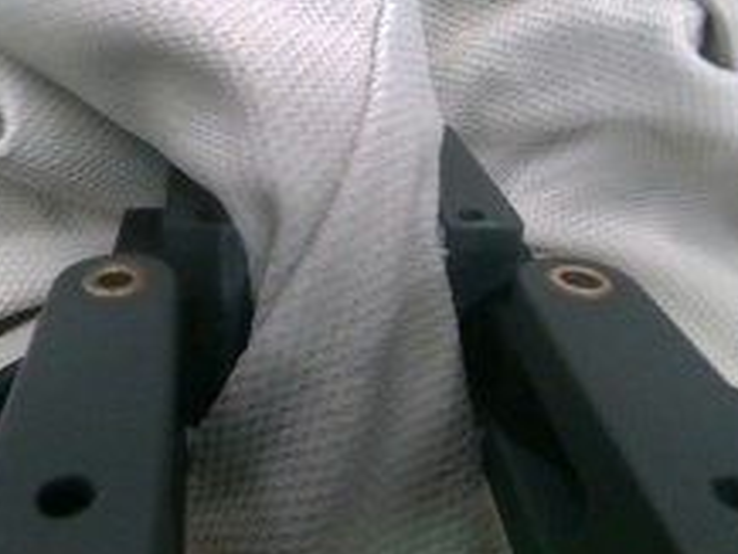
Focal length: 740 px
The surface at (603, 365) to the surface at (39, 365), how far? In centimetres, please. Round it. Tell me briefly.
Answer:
The real-world distance between the surface at (603, 365) and the surface at (39, 365) is approximately 5 cm.
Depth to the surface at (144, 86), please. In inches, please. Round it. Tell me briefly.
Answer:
The surface at (144, 86) lies at roughly 3 in from the camera.
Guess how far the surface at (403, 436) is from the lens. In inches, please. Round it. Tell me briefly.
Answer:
Seen from the camera, the surface at (403, 436) lies at a depth of 3 in.
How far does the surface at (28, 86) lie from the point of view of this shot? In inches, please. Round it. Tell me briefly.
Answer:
From where the picture was taken, the surface at (28, 86) is about 3 in away.
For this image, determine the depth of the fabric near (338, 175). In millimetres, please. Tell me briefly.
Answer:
Looking through the camera, the fabric near (338, 175) is about 84 mm away.
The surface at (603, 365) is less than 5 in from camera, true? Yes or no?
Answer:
yes
